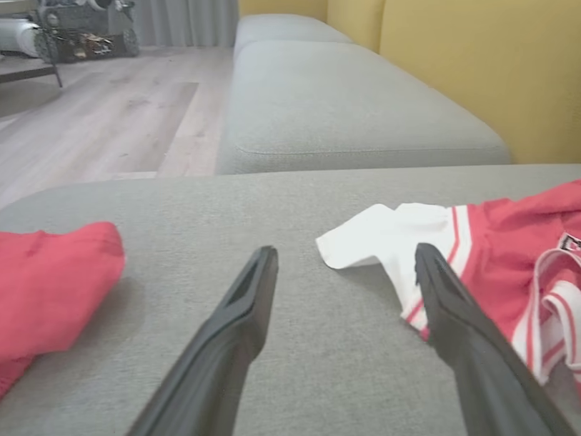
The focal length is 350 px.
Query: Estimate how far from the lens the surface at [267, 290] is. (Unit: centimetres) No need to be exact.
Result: About 9 centimetres from the camera.
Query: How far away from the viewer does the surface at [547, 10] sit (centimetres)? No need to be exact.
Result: About 57 centimetres from the camera.
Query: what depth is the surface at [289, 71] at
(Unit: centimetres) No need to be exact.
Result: Close to 93 centimetres.
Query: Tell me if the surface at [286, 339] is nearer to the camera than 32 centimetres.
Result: Yep
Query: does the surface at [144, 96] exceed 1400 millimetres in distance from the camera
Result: Yep
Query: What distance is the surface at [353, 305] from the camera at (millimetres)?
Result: About 242 millimetres.
